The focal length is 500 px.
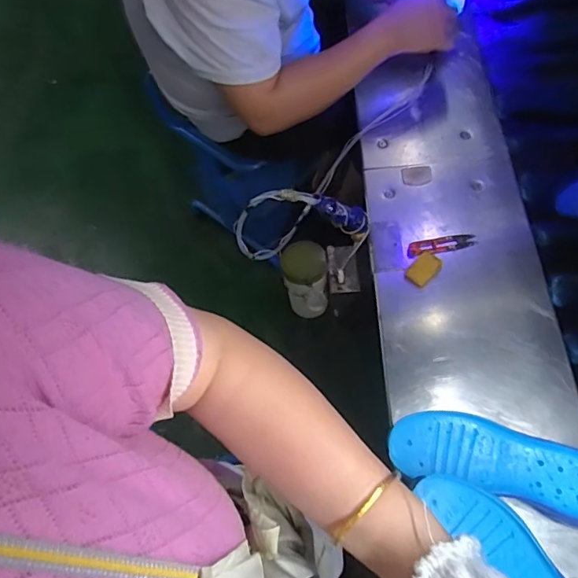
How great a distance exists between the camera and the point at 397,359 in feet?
2.181

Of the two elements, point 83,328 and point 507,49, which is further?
point 507,49

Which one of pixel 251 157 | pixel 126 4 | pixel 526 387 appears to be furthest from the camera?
pixel 251 157

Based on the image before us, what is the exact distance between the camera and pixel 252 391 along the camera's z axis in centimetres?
32.5

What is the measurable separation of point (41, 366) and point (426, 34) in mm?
788

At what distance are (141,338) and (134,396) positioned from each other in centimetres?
2.9

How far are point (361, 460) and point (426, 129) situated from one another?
0.697m

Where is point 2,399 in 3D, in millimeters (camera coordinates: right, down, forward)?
(-99, 38, 175)

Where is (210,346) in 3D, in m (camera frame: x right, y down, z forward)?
(-0.053, 0.039, 0.336)

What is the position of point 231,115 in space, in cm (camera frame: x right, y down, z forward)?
(-11.7, -35.7, 101.7)

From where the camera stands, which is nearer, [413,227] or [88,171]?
[413,227]

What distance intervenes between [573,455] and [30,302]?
1.954ft

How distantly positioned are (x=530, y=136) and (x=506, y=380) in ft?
1.605

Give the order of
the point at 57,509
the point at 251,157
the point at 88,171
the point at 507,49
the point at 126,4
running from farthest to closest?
the point at 88,171
the point at 251,157
the point at 507,49
the point at 126,4
the point at 57,509

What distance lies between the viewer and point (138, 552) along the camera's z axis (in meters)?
0.200

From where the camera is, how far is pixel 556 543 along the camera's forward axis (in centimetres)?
55.0

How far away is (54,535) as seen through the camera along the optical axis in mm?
180

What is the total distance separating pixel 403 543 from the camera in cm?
29.1

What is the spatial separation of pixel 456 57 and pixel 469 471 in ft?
2.434

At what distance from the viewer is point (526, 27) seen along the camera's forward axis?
100.5 cm

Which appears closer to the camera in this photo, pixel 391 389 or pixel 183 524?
pixel 183 524

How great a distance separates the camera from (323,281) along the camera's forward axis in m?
0.804

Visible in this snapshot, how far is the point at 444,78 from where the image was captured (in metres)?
0.896
